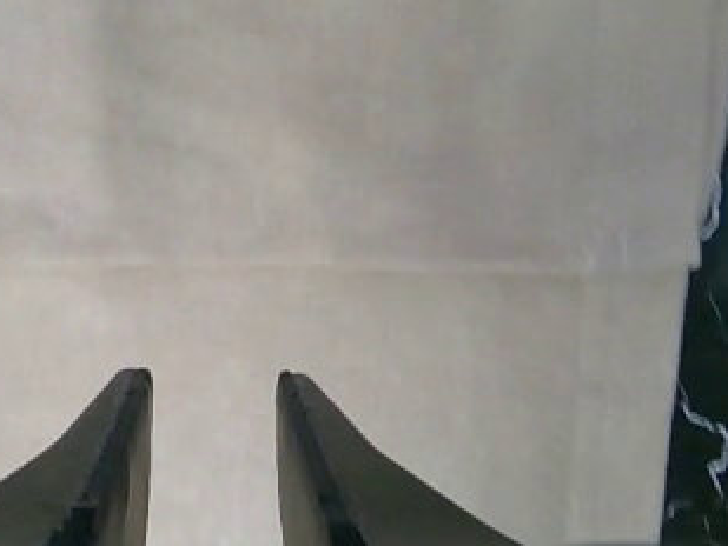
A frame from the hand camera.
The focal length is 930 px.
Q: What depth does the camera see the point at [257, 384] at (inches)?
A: 8.8
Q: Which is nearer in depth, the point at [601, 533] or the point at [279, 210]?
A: point at [279, 210]
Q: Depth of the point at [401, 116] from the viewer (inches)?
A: 7.9
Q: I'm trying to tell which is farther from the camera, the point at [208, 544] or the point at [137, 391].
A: point at [208, 544]
